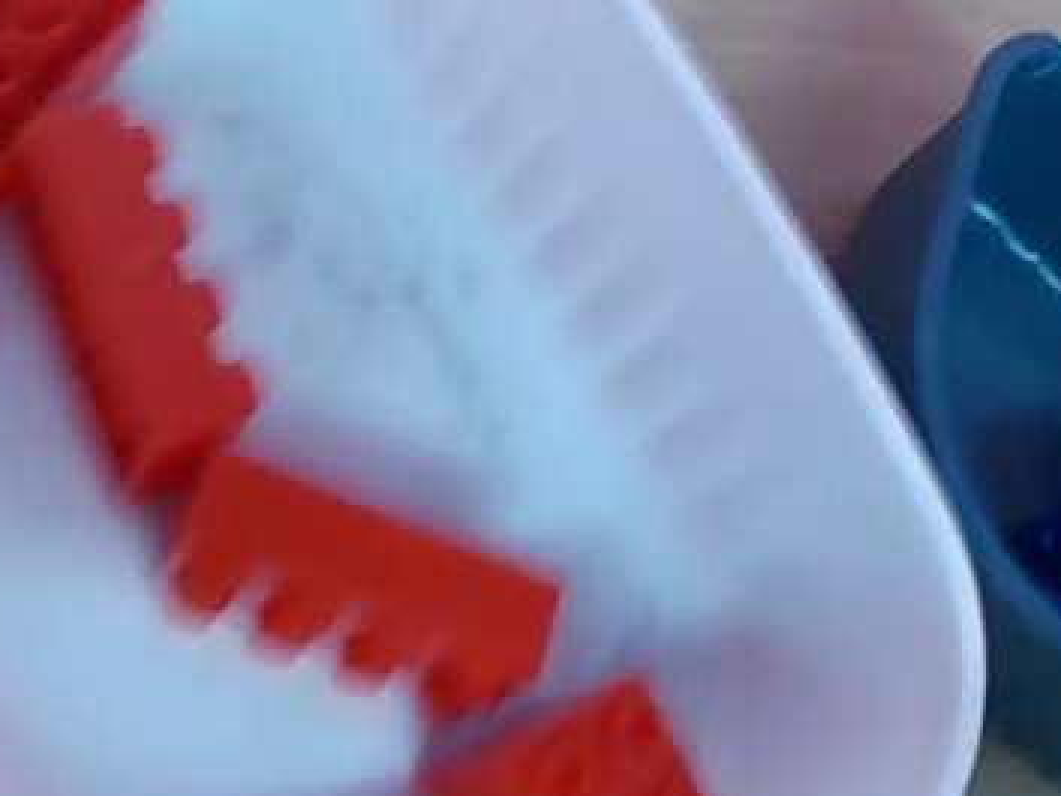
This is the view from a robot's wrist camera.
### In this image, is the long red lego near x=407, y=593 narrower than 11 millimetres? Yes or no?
no

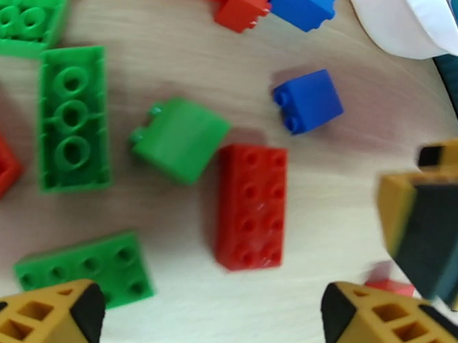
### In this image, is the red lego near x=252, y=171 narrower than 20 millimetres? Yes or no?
no

